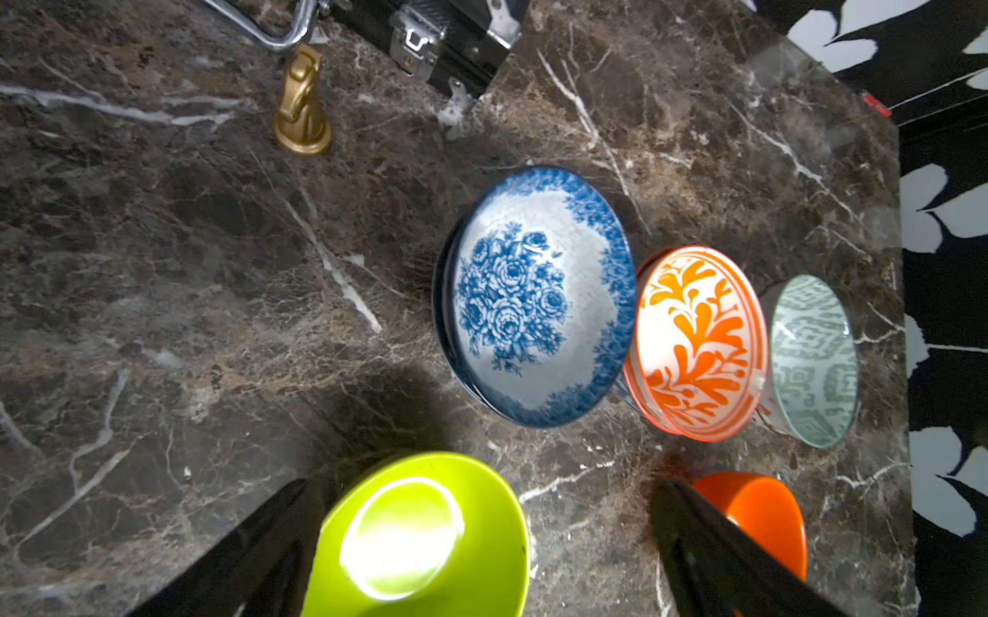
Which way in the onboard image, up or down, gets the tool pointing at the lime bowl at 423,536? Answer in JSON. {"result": "down"}
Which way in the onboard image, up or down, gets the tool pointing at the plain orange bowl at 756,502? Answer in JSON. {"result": "down"}
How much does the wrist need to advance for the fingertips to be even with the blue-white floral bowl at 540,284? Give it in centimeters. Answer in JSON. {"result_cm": 13.7}
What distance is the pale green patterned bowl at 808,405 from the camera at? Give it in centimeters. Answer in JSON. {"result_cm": 28.5}
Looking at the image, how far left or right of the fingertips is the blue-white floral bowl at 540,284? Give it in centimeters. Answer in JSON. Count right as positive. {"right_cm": 3.5}
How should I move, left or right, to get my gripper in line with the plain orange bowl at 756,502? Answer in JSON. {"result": "right"}
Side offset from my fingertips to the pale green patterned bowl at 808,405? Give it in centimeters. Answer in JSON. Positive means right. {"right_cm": 26.7}
